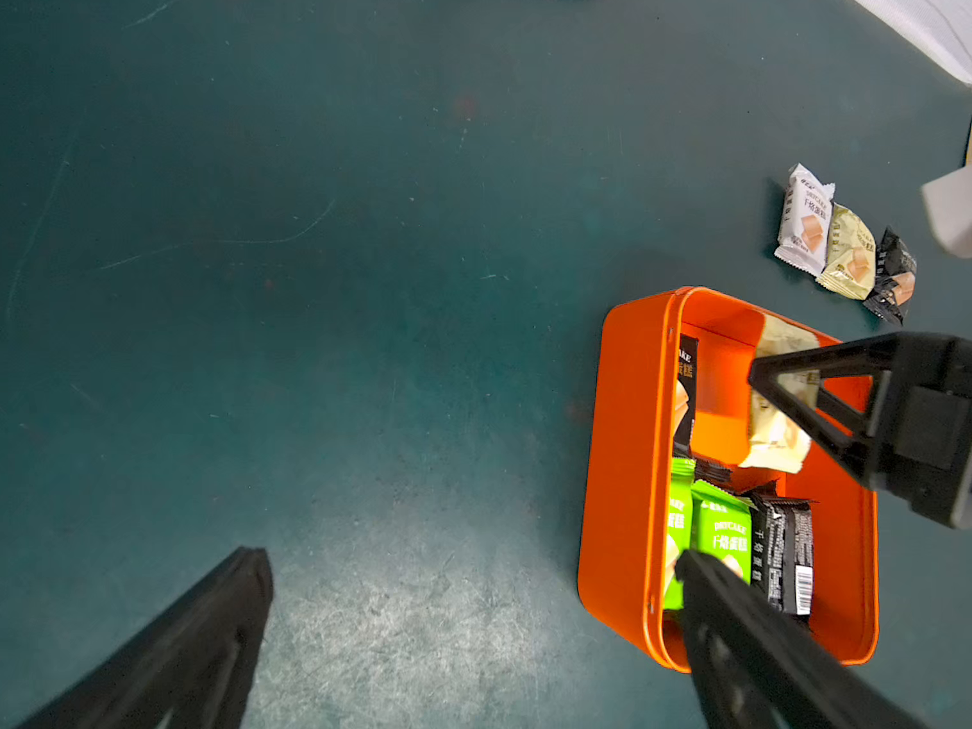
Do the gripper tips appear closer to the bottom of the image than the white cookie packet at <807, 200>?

Yes.

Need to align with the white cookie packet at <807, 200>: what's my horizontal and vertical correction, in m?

Jog 0.279 meters to the right and 0.021 meters up.

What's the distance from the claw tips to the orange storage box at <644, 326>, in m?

The fingertips are 0.182 meters from the orange storage box at <644, 326>.

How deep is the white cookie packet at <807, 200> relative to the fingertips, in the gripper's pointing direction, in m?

About 0.307 meters.

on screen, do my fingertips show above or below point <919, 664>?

In the image, the fingertips are above point <919, 664>.

